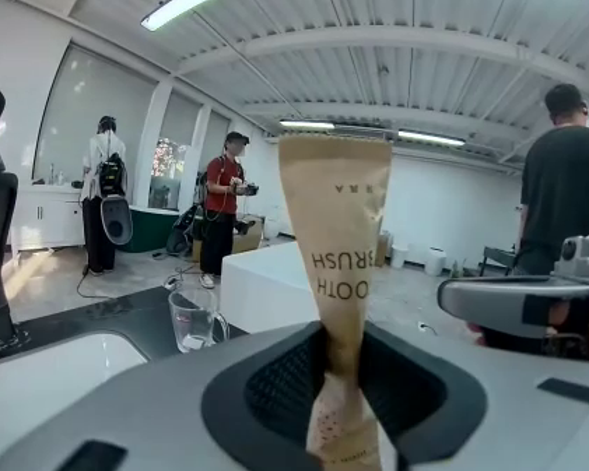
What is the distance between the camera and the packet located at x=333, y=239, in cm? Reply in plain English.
The range from the camera to the packet located at x=333, y=239 is 8.9 cm.
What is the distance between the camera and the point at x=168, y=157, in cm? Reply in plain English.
Looking through the camera, the point at x=168, y=157 is about 349.3 cm away.
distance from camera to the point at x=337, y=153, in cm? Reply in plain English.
The camera is separated from the point at x=337, y=153 by 8.8 cm.
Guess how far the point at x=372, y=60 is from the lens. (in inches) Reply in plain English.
From the lens, the point at x=372, y=60 is about 76.7 in away.
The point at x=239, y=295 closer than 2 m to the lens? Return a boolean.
True
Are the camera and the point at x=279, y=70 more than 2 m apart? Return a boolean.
True
